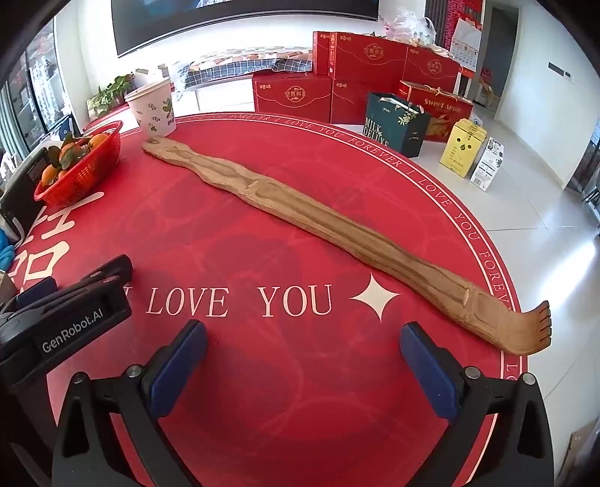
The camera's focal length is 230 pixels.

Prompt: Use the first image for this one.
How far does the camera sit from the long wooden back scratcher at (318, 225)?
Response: 6 inches

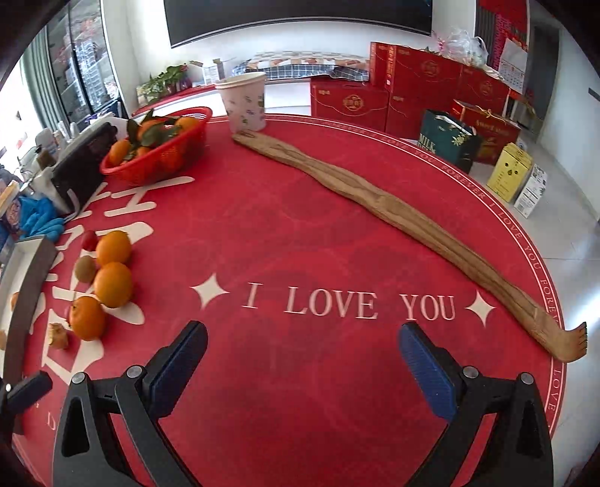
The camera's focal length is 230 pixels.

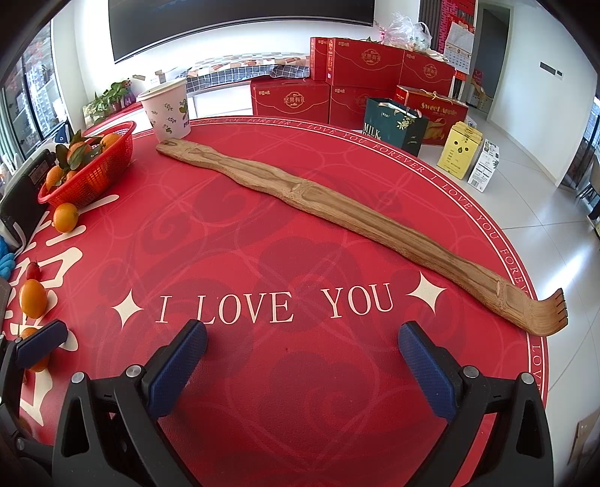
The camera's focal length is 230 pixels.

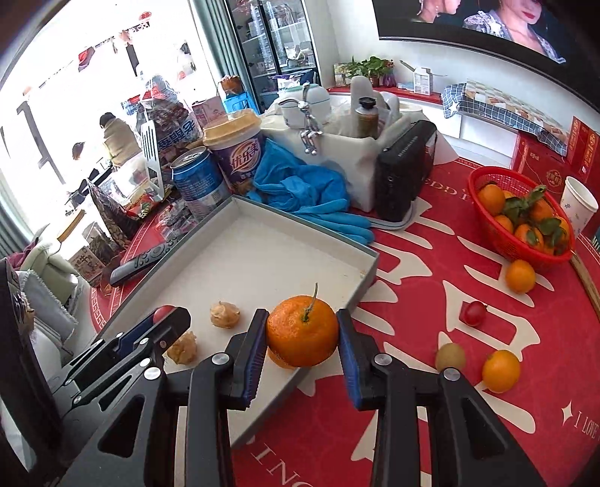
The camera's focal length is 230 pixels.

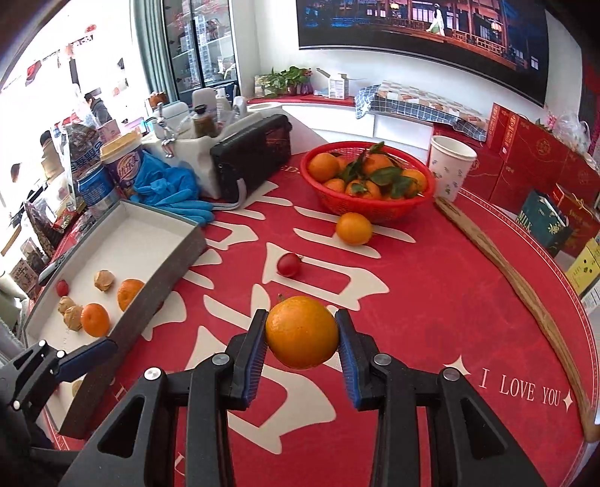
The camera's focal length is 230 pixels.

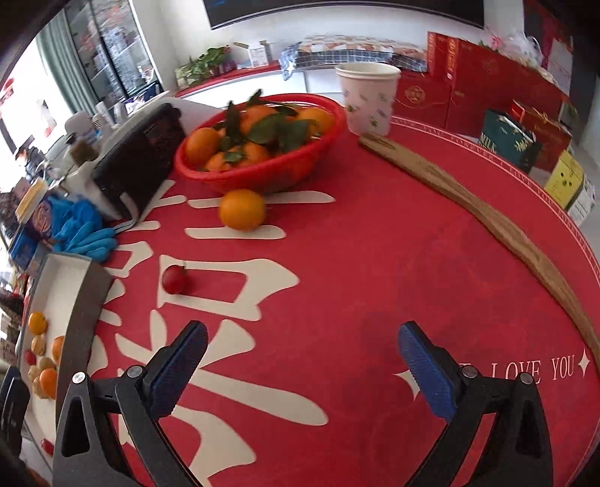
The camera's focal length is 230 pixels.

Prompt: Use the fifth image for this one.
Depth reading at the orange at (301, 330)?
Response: 4 inches

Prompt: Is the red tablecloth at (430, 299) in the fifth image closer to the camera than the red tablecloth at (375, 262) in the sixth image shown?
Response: No

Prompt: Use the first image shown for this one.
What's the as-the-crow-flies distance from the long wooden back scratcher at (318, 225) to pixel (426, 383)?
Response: 4 inches

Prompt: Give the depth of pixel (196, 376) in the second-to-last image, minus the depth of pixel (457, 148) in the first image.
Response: -30 inches

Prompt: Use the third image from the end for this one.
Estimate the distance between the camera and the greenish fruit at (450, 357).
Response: 5 inches

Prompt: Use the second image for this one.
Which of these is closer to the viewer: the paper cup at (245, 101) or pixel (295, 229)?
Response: Pixel (295, 229)

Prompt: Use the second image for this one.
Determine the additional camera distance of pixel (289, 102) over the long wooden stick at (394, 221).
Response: 43 inches

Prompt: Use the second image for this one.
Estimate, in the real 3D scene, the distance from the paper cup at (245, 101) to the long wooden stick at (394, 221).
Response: 9 inches

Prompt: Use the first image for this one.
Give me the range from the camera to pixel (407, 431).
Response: 3 inches

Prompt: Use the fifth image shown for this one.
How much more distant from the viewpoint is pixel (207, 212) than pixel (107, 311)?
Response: 3 inches

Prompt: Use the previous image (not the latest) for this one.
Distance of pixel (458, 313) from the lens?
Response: 7 inches

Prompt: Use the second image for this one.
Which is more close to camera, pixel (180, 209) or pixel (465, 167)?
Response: Pixel (180, 209)

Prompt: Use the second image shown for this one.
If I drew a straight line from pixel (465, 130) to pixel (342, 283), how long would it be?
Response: 45 inches

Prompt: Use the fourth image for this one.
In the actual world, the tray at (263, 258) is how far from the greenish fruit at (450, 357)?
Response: 8 inches

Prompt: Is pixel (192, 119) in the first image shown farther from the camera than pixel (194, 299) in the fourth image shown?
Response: Yes

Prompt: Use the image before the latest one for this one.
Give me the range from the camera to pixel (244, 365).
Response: 3 inches

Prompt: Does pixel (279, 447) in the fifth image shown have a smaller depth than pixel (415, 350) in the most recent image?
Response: No

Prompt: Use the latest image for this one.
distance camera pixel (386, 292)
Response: 5 inches

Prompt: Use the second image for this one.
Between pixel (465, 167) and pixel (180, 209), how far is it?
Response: 46 inches

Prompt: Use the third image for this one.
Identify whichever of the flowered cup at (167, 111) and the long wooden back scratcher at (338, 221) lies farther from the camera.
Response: The flowered cup

